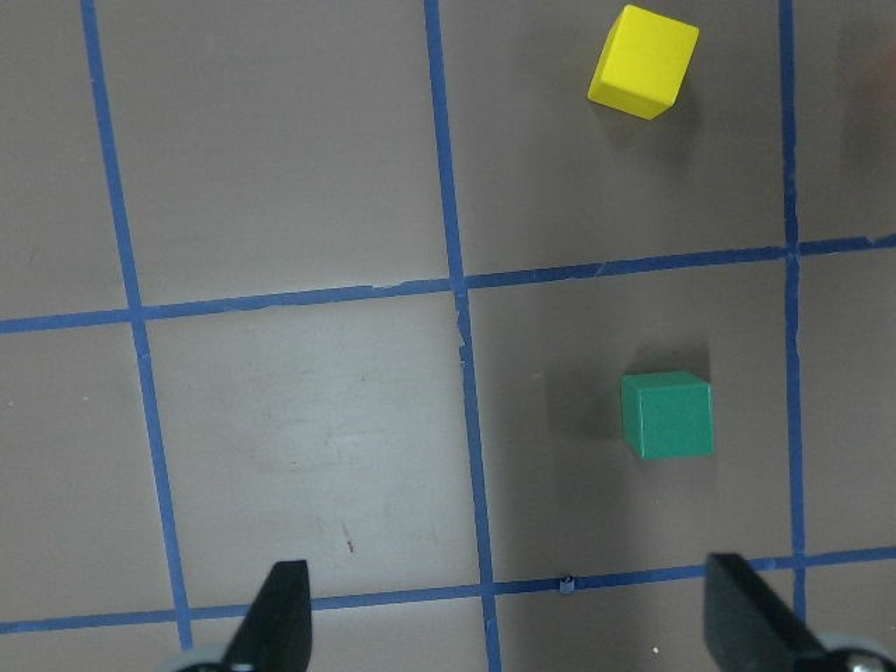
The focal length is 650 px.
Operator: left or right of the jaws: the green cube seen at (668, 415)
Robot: Right
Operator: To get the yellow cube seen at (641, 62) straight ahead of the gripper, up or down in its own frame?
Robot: Up
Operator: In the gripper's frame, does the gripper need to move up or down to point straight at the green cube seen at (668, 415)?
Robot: Down
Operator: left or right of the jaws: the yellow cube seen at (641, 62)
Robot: Right
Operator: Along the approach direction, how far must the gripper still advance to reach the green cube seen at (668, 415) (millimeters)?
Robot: About 273 mm
